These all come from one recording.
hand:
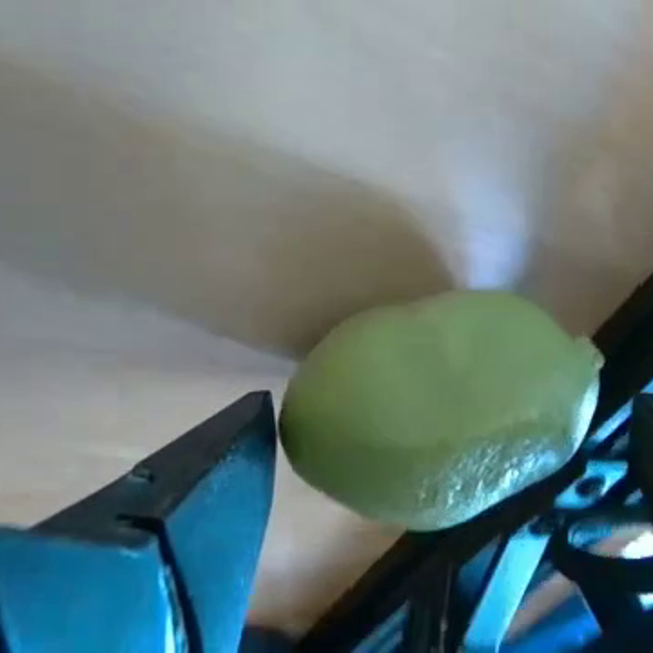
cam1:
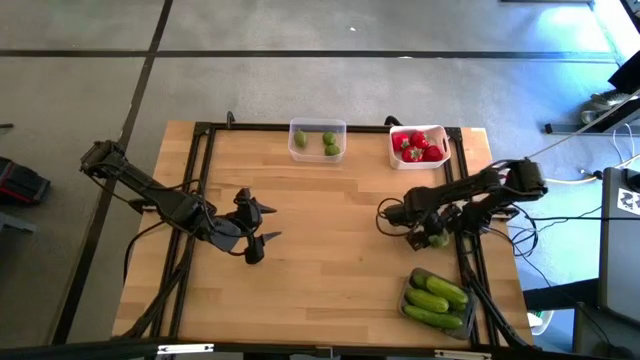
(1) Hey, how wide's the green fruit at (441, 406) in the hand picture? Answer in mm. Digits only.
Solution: 59
